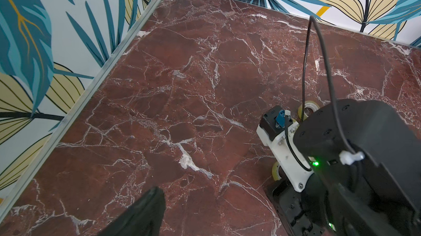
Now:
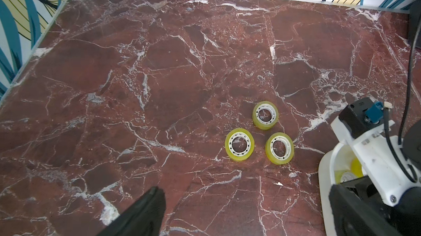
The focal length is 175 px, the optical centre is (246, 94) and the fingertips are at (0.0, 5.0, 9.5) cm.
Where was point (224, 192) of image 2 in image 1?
[273, 164]
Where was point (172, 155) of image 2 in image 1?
[234, 128]
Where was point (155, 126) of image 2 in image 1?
[222, 104]
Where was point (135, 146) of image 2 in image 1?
[207, 115]
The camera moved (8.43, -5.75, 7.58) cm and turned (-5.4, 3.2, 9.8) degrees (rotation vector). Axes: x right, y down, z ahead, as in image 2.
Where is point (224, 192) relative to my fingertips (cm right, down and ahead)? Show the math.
Same point in image 1: (273, 164)
Lens distortion: small
Without the rotation = (273, 164) rotated by (5.4, -3.2, -9.8) degrees = (272, 141)
Shift in y = 141 - 192 = -51 px
Pixels from centre = 141 - 94 = 47 px
Depth = (focal length · move down - pixels from centre · move ahead) / shift = (175 · (-5.75) - 47 · 7.58) / (-51) = (-1006.25 - 356.26) / (-51) = -1362.51 / (-51) = 26.7 cm
Right of the camera ≈ -3.4 cm
Down from the camera ≈ 14.0 cm
Offset = (right, down, depth) - fingertips = (-3.4, 14.0, 26.7) - (0.0, 5.0, 9.5) = (-3.4, 9.0, 17.2) cm
Between the fingers? no
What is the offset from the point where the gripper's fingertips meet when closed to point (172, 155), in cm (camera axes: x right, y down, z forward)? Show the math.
Same point in image 1: (234, 128)
Lens distortion: small
Without the rotation = (234, 128) rotated by (5.4, -3.2, -9.8) degrees = (229, 114)
Shift in x = 229 - 172 = 57 px
Pixels from centre = 229 - 246 = -17 px
Depth = (focal length · move right - pixels from centre · move ahead) / shift = (175 · 8.43 - (-17) · 7.58) / 57 = (1475.25 - (-128.86)) / 57 = 1604.11 / 57 = 28.1 cm
Right of the camera ≈ -12.0 cm
Down from the camera ≈ 9.3 cm
Offset = (right, down, depth) - fingertips = (-12.0, 9.3, 28.1) - (0.0, 5.0, 9.5) = (-12.0, 4.3, 18.6) cm
Between the fingers? no
